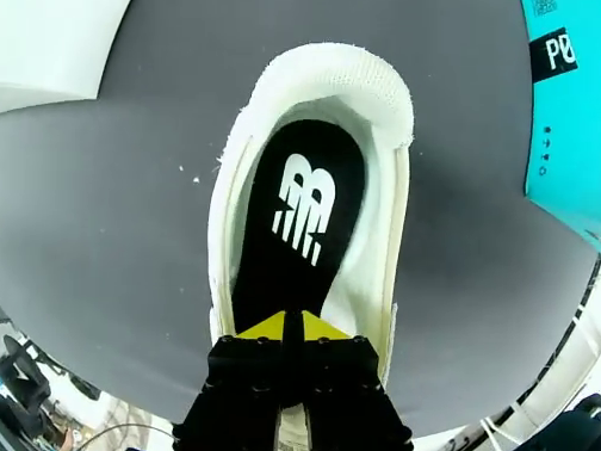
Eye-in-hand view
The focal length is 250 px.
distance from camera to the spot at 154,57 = 5.6 inches
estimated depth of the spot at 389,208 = 3.6 inches
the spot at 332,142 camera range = 4.7 inches
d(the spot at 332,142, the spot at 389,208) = 1.9 inches
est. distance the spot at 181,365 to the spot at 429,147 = 12.0 inches
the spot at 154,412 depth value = 9.6 inches
